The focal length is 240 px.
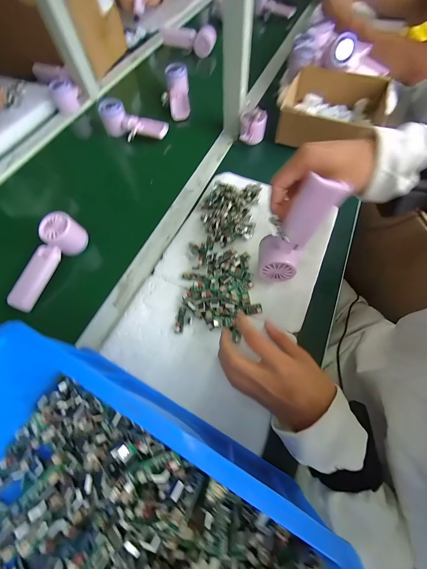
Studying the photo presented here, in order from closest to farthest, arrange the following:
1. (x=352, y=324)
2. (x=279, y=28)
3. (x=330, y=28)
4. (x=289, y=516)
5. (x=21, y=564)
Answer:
(x=289, y=516) → (x=21, y=564) → (x=352, y=324) → (x=330, y=28) → (x=279, y=28)

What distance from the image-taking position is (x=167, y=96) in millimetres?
603

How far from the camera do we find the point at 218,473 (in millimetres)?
170

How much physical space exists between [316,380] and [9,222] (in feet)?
2.952

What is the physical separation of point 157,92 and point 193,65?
204 millimetres

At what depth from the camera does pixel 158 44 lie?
753 mm

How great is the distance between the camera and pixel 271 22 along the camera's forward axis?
0.842 meters

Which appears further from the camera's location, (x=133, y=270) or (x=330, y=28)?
(x=330, y=28)

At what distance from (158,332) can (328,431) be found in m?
0.236

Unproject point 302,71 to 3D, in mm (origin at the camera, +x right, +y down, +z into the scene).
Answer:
(214, -512, 566)

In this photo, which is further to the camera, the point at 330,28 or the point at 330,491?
the point at 330,28

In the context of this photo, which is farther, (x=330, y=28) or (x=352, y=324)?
(x=330, y=28)

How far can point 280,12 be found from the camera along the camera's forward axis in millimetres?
816

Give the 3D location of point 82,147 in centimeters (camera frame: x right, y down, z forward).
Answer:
(-38.2, -40.1, 68.9)

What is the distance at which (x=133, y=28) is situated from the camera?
0.804 metres

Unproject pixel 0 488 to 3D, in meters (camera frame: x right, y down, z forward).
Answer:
(-0.238, 0.228, 0.264)

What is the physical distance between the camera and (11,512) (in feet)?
0.803

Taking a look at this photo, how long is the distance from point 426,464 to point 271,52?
1.292 meters

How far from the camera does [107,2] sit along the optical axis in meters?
0.637

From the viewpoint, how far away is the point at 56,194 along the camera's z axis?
28.36 inches

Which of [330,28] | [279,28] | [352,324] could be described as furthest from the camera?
[279,28]

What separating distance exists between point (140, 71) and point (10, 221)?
25.55 inches

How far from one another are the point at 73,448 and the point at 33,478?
0.043 metres
